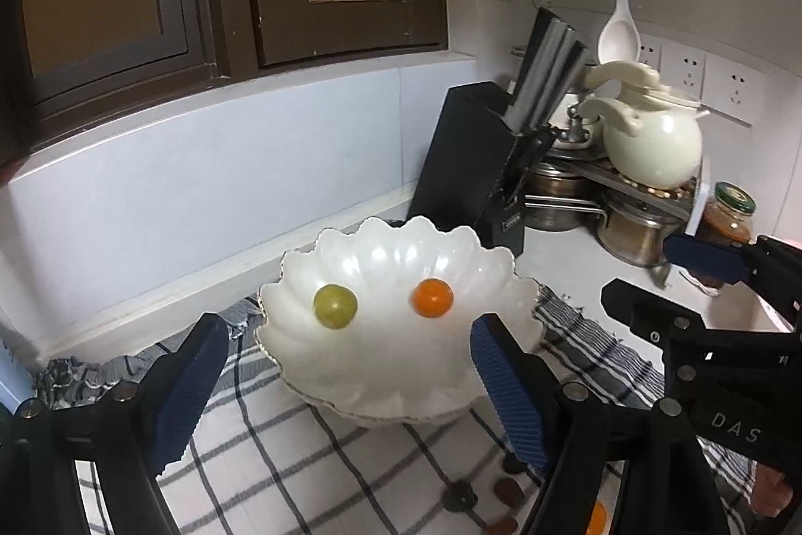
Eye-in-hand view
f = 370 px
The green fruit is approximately 47 millimeters in width.
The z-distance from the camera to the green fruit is 376 millimeters.
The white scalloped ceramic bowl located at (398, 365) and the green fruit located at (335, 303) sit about 92 millimeters from each other.
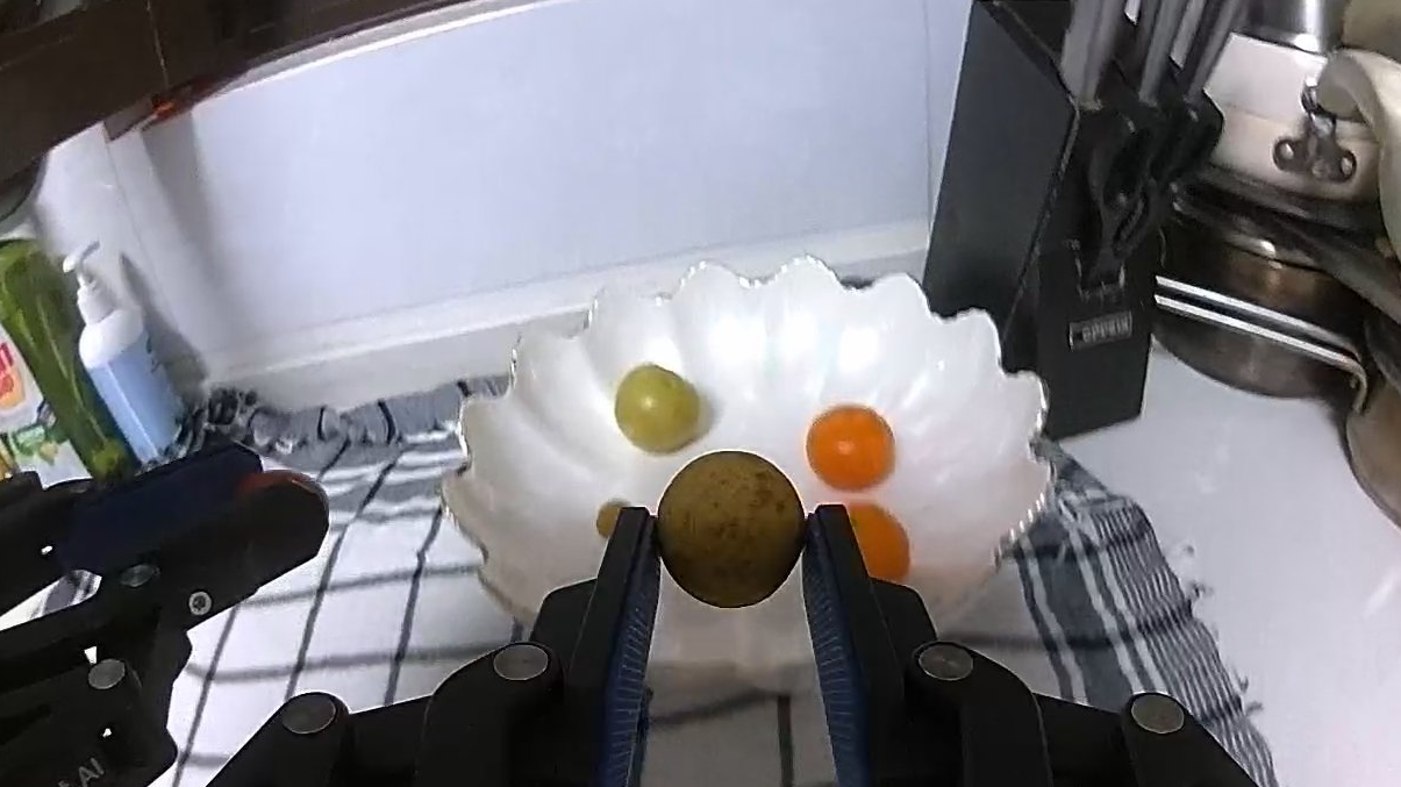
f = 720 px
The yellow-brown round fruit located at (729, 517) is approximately 24 millimeters in width.
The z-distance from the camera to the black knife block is 334 millimeters.
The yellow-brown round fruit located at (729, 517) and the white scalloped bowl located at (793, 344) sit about 322 millimeters from each other.
